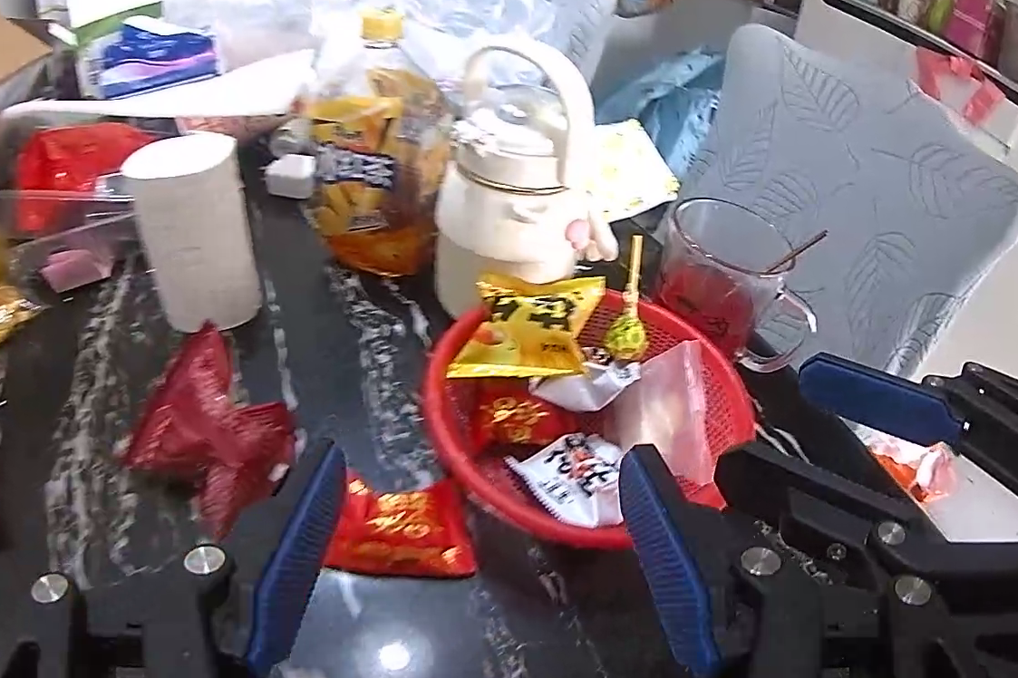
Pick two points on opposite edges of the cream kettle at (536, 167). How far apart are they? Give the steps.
Real size ~ 9.5 cm
Endpoints: (442, 184), (594, 158)
Apparent size = sqrt((594 - 442)**2 + (184 - 158)**2) = 154 px
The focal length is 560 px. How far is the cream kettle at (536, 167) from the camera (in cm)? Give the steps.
Distance = focal length * real size / apparent size = 560 * 9.5 / 154 = 34.5 cm
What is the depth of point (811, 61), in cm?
56.9
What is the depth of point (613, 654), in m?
0.23
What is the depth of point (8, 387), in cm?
30.6
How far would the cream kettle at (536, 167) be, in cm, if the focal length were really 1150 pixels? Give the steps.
Distance = focal length * real size / apparent size = 1150 * 9.5 / 154 = 70.9 cm
